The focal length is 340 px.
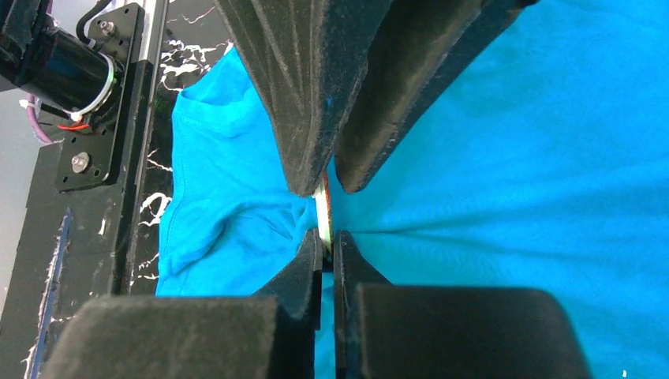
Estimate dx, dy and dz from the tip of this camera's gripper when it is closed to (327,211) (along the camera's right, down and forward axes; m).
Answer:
(0.005, -0.011, -0.021)

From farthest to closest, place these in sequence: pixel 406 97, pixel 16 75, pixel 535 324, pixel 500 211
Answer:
pixel 16 75 > pixel 500 211 > pixel 406 97 > pixel 535 324

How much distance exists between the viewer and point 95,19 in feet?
1.20

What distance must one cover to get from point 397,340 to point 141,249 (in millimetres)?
281

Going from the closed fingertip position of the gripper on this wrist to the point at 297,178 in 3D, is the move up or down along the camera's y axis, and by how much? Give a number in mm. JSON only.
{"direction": "up", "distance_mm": 23}

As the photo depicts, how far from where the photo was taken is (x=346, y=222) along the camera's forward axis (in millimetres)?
205

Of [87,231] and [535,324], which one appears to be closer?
[535,324]

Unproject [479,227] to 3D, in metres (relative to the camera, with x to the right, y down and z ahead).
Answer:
(0.077, 0.018, 0.182)

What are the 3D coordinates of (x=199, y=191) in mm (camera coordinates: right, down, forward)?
(-100, -1, 252)

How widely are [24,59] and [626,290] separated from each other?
408 millimetres

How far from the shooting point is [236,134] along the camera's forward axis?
25.0cm

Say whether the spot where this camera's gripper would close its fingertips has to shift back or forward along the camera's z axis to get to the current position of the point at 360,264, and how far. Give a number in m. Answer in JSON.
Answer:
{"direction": "back", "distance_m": 0.049}

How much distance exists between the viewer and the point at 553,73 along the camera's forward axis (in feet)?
0.63

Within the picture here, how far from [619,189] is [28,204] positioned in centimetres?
46.8

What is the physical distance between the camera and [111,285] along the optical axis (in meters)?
0.27

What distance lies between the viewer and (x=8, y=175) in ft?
1.16

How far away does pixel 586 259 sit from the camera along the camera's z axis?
0.529 feet

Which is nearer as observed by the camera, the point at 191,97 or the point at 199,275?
the point at 199,275

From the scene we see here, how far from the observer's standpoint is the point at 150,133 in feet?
0.97

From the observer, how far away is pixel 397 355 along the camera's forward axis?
0.03m

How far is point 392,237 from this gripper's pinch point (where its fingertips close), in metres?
0.06

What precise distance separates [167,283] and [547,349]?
0.826 ft

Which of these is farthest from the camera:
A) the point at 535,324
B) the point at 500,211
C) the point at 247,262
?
the point at 247,262

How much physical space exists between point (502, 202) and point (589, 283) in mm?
53

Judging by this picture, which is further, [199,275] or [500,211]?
[199,275]

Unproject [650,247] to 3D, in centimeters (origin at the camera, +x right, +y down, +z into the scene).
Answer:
(14.4, 2.5, 15.4)

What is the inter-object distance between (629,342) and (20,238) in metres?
0.46
